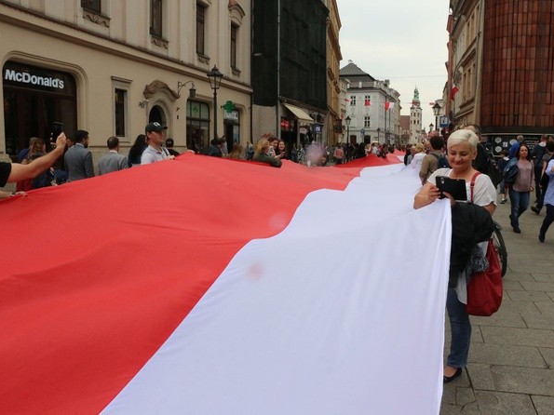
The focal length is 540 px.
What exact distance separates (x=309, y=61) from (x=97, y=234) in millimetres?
38099

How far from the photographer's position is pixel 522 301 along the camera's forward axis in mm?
5748

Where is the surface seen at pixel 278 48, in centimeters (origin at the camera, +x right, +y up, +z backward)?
(10, 902, -3044)

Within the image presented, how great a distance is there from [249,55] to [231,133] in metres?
4.99

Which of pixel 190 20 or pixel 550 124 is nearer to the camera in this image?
pixel 190 20

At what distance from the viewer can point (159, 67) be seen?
19757 mm

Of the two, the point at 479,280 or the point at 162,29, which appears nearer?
the point at 479,280

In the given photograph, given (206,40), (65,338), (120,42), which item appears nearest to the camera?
(65,338)

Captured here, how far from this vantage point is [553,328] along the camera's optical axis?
489cm

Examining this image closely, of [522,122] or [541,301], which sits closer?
[541,301]

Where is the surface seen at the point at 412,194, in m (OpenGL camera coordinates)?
(1.33, 0.12, -5.23)

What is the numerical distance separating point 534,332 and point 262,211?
2.70m

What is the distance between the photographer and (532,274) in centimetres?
699

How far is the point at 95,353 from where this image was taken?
2422mm

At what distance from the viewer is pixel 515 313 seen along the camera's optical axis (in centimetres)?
536

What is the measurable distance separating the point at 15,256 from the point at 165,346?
49.7 inches

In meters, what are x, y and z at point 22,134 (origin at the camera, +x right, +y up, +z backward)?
(-6.54, 1.88, -13.82)

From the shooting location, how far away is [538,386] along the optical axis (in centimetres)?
371

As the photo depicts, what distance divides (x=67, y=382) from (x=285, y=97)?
1218 inches

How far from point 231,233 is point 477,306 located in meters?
1.68

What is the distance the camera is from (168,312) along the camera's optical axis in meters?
2.71

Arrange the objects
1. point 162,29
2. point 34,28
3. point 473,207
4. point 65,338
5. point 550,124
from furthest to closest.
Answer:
point 550,124 > point 162,29 > point 34,28 > point 473,207 > point 65,338

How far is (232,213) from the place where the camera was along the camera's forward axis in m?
4.07
